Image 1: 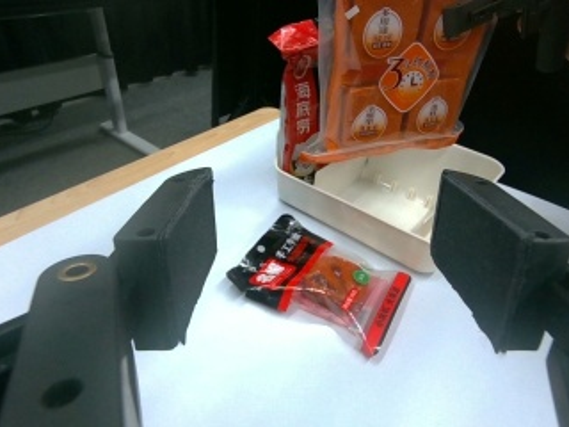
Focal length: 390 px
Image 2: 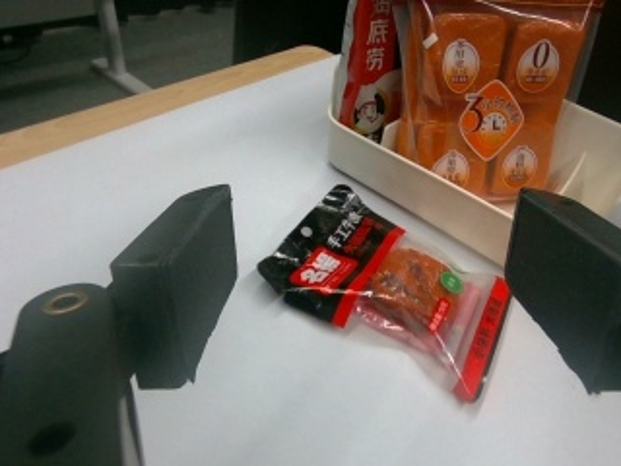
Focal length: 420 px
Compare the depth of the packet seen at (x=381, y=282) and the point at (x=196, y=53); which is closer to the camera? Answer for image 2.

That's the packet seen at (x=381, y=282).

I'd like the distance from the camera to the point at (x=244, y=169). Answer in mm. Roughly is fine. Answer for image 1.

547 mm, roughly.

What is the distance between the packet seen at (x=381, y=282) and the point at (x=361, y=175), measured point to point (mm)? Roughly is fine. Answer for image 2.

They're about 121 mm apart.

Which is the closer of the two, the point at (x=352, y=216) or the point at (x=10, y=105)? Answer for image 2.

The nearer one is the point at (x=352, y=216).

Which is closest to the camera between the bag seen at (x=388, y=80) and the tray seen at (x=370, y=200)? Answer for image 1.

The bag, I think.

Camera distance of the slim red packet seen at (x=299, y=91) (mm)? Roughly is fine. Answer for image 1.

Around 407 mm.

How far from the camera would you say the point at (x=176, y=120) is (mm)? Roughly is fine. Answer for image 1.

Approximately 2135 mm.

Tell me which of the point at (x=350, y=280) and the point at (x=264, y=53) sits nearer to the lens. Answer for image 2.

The closer one is the point at (x=350, y=280).

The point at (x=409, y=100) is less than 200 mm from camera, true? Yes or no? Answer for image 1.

No.

